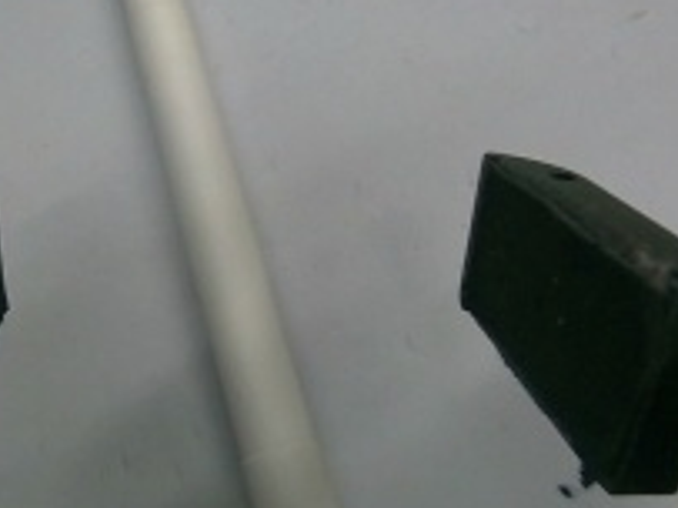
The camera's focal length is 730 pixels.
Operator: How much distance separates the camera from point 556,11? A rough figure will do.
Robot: 6 in
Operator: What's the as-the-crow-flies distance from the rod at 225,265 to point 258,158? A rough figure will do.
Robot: 1 in
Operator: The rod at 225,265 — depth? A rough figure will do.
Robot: 5 in
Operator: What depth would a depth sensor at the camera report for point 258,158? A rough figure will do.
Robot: 6 in
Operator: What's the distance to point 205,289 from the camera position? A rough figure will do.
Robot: 5 in
